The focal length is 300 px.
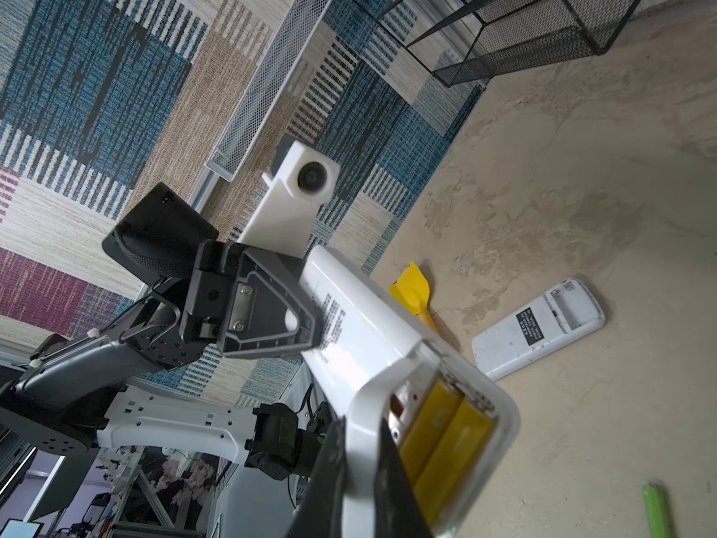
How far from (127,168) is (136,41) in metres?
0.21

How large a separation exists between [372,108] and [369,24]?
146 mm

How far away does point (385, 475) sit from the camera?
7.0 centimetres

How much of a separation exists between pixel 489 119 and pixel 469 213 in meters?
0.21

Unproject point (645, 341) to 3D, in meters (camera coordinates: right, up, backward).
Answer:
(0.236, -0.056, -0.250)

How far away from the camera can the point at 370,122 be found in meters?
0.68

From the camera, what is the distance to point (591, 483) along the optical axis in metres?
0.24

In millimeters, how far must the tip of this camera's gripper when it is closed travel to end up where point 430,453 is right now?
25

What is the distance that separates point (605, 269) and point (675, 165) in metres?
0.11

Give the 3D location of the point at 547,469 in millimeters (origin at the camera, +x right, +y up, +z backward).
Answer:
(166, -164, -268)

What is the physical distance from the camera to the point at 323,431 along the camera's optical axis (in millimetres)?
573

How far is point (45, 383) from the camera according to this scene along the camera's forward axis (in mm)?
333

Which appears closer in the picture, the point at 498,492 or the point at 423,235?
the point at 498,492

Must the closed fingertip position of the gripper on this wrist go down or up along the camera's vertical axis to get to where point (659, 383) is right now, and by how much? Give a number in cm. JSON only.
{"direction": "down", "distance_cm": 3.3}

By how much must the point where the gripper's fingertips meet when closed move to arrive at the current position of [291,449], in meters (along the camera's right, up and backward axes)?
(-0.105, -0.216, -0.385)

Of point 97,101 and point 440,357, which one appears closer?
point 440,357

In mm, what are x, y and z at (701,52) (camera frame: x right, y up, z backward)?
(354, 210, -310)

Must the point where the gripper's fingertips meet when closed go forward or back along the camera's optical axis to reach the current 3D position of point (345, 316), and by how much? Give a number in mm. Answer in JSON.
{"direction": "forward", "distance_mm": 44}

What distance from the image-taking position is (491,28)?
55.7 centimetres

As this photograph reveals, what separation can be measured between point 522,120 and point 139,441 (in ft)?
2.38

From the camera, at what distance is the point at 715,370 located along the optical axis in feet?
0.70

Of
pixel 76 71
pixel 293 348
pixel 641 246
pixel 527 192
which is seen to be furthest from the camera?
pixel 76 71

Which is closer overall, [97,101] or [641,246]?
[641,246]

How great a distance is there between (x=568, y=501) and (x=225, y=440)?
1.355 ft

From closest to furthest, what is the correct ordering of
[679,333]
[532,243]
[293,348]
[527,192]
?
[293,348] → [679,333] → [532,243] → [527,192]

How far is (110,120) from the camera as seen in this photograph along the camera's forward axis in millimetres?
556

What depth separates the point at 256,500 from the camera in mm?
684
